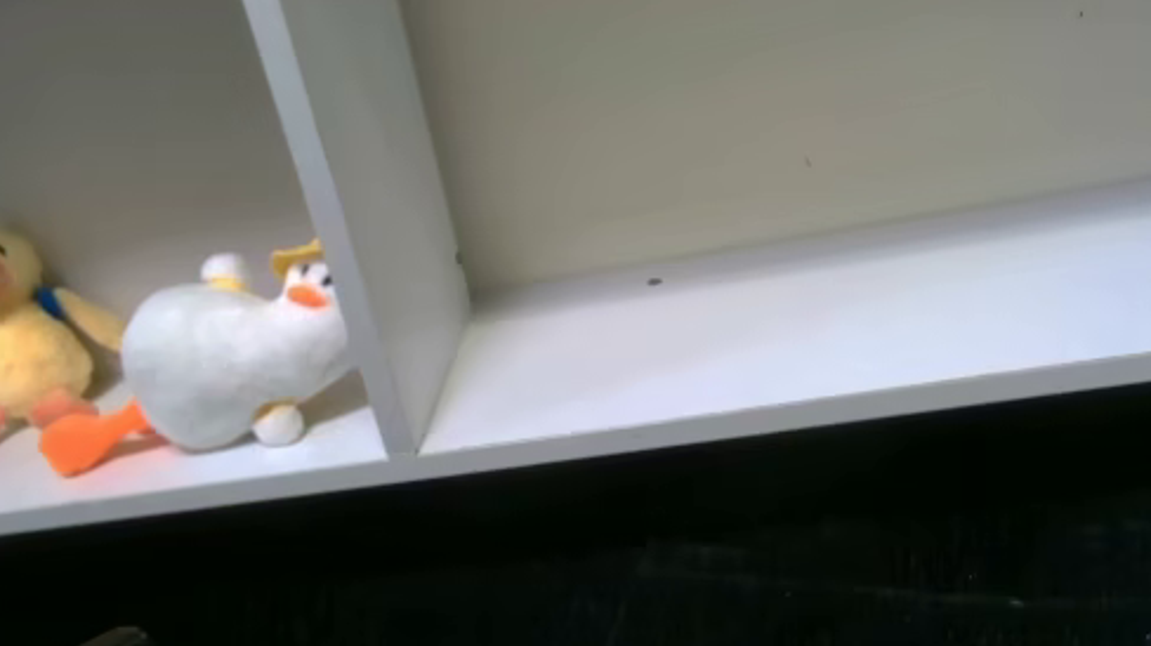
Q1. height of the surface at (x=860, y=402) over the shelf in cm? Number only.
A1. 0.0

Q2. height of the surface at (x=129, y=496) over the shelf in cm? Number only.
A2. 0.0

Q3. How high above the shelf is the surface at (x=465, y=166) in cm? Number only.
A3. 7.8

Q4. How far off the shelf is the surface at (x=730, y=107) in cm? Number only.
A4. 8.2

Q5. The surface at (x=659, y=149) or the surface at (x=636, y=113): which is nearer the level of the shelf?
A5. surface at (x=659, y=149)

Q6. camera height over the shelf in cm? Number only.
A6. 15.9

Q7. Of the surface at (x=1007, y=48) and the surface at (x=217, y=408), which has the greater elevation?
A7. surface at (x=1007, y=48)

